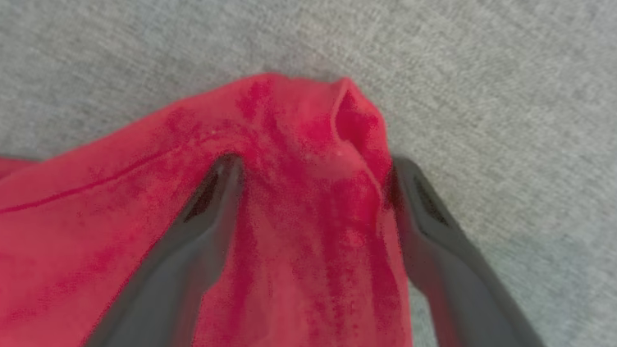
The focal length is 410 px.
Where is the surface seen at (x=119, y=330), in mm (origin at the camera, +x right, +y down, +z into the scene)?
(-29, 24, 64)

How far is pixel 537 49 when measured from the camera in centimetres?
11.4

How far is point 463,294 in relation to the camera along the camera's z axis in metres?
0.073

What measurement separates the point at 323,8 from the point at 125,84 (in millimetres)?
61

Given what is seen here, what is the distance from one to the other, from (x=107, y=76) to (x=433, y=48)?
9.5 centimetres

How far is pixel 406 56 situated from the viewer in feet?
0.373

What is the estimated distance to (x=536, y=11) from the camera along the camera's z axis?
111 mm

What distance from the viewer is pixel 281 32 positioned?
11.1 cm

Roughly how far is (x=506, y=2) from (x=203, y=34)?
8.6 cm

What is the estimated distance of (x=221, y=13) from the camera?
108mm

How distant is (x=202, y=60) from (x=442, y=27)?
6.9 centimetres

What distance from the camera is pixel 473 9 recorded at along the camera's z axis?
11.1cm

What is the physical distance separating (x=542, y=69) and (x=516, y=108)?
14 mm

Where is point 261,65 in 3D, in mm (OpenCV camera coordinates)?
(-14, -31, 113)

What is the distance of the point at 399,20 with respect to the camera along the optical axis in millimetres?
111

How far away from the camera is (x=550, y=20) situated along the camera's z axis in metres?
0.112

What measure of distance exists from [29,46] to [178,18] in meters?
0.044

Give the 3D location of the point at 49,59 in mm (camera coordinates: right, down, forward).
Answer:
(-75, -33, 111)
